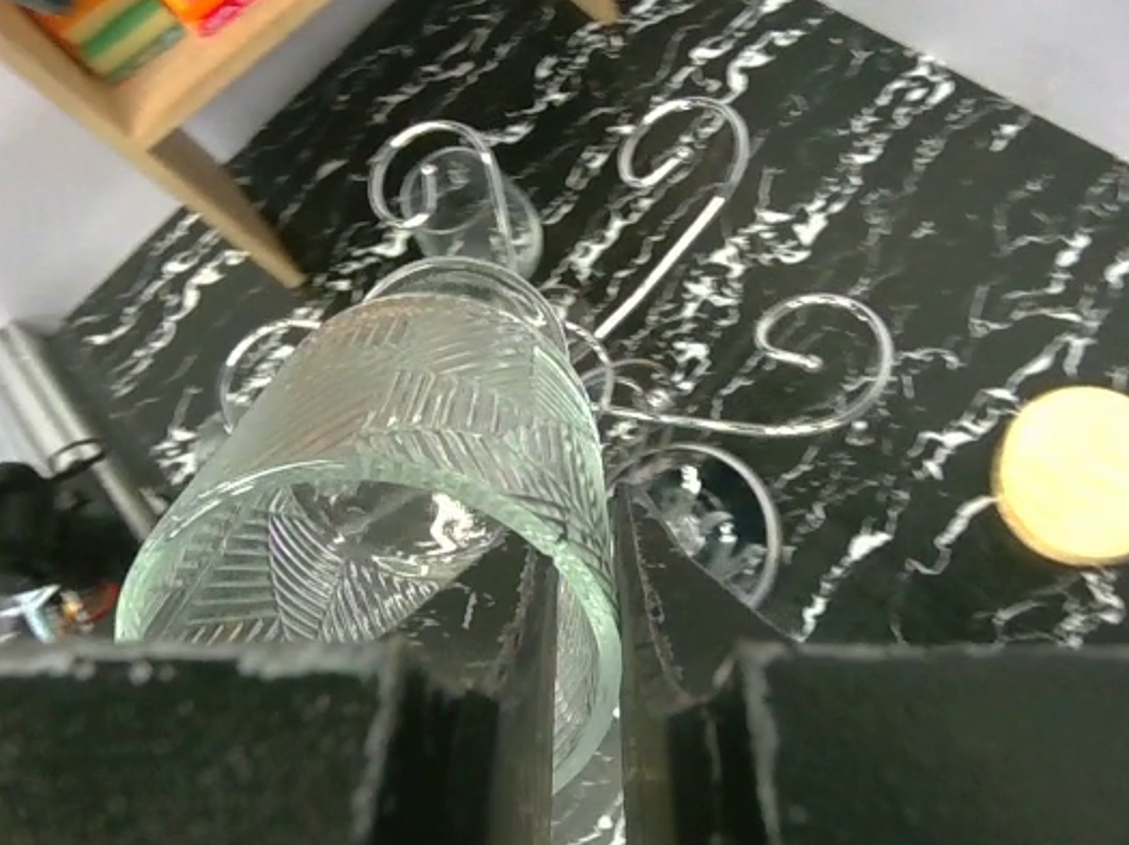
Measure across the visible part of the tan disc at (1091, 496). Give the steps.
Physical size ≈ 11.1 cm
Edges: (1091, 388), (1091, 564)
Apparent size = 564 - 388 = 176 px
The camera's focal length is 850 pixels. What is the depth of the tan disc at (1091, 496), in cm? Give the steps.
Distance = focal length * physical size / apparent size = 850 * 11.1 / 176 = 53.6 cm
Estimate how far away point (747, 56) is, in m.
0.743
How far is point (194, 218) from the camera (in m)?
0.854
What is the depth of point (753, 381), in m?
0.635
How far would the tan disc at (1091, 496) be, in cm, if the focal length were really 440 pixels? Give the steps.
Distance = focal length * physical size / apparent size = 440 * 11.1 / 176 = 27.8 cm
